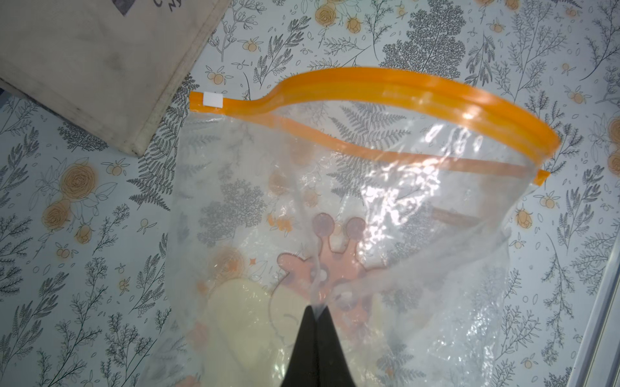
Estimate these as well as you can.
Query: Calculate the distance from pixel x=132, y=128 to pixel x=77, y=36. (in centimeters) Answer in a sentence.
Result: The straight-line distance between pixel x=132, y=128 and pixel x=77, y=36 is 8.7 cm.
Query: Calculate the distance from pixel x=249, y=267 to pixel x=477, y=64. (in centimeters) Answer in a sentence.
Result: The straight-line distance between pixel x=249, y=267 and pixel x=477, y=64 is 37.2 cm.
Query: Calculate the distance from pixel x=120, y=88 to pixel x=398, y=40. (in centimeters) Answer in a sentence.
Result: The straight-line distance between pixel x=120, y=88 and pixel x=398, y=40 is 32.2 cm.
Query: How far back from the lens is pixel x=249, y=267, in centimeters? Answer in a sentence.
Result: From the lens, pixel x=249, y=267 is about 23.7 cm away.
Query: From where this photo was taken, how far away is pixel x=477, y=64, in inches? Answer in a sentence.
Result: From the lens, pixel x=477, y=64 is about 11.2 in away.
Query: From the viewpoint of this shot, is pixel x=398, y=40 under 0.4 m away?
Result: Yes
